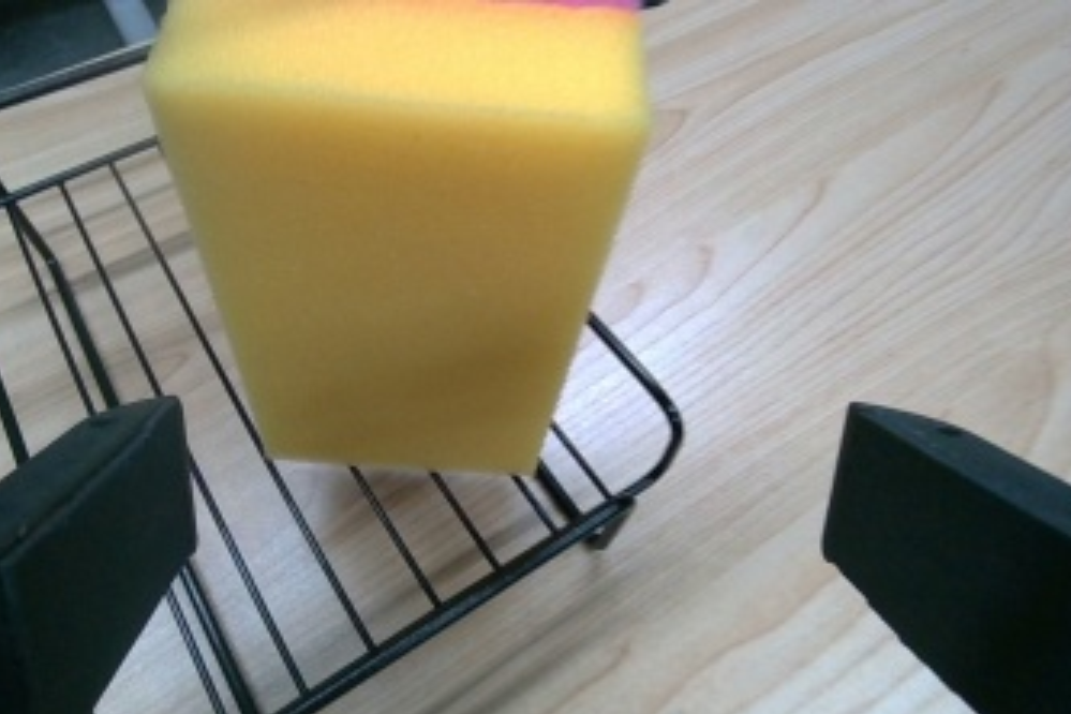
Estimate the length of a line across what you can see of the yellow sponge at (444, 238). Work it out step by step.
Physical size ≈ 6.5 cm
Edges: (197, 238), (612, 238)
Size in pixels = 612 - 197 = 415 px
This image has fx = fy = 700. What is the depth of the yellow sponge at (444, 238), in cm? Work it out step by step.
Distance = focal length * physical size / size in pixels = 700 * 6.5 / 415 = 11.0 cm
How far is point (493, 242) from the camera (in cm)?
11.0
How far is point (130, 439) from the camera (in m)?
0.080
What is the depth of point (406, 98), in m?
0.091
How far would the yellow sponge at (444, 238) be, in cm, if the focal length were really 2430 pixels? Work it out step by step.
Distance = focal length * physical size / size in pixels = 2430 * 6.5 / 415 = 38.1 cm
